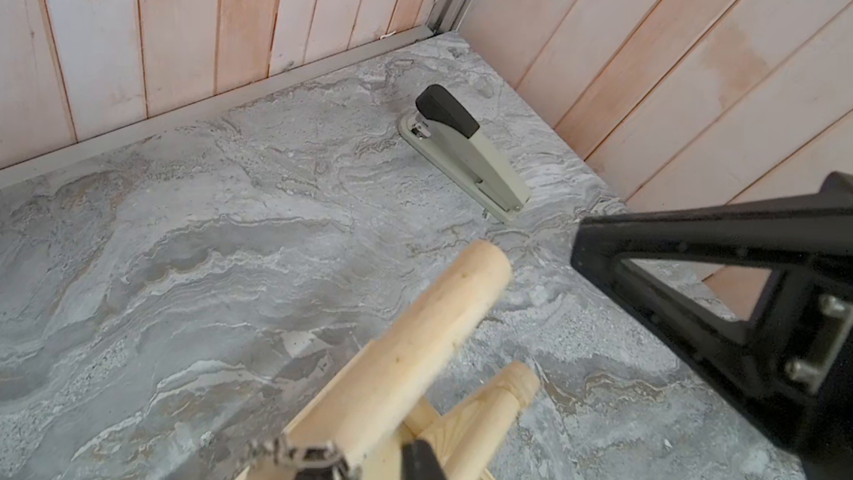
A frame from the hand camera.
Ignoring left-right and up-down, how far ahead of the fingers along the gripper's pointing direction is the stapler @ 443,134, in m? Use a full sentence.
The along-axis distance from the fingertips to the stapler @ 443,134 works out to 0.403 m.
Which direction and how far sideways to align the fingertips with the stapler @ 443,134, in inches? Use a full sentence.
The lateral shift required before the jaws line up with the stapler @ 443,134 is 3.0 in right.
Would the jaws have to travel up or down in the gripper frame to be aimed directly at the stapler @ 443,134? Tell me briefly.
Go down.
